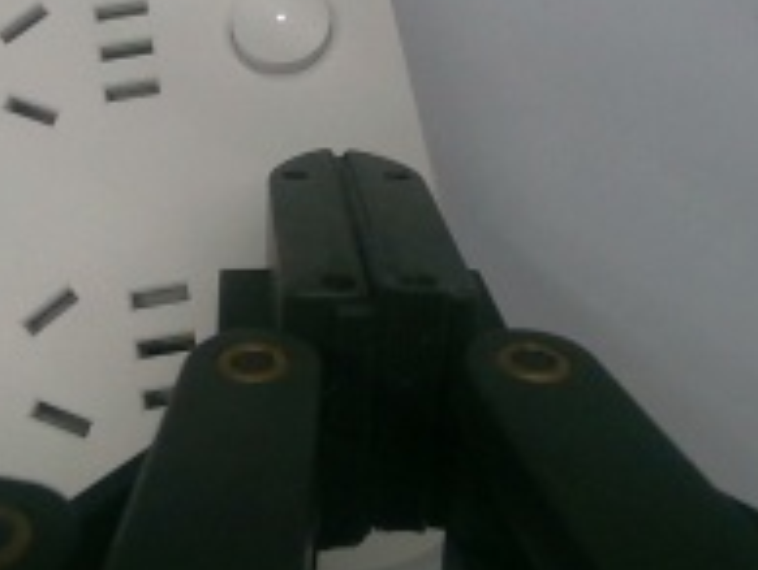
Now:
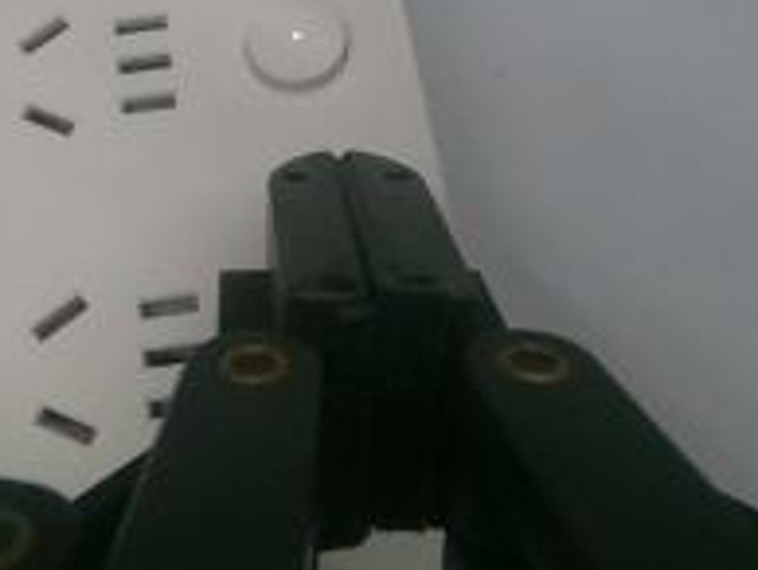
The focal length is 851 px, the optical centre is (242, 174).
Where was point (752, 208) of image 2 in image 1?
out of view
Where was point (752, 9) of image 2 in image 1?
out of view
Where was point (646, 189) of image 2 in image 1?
out of view
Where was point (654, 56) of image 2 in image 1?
out of view
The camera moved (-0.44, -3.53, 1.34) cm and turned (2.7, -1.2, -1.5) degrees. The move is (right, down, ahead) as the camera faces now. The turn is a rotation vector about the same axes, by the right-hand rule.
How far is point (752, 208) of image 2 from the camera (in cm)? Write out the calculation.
Match in image 1: out of view, so can't triangulate
Estimated depth ≈ 14.3 cm
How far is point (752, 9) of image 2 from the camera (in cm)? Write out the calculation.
Match in image 1: out of view, so can't triangulate
Estimated depth ≈ 15.6 cm
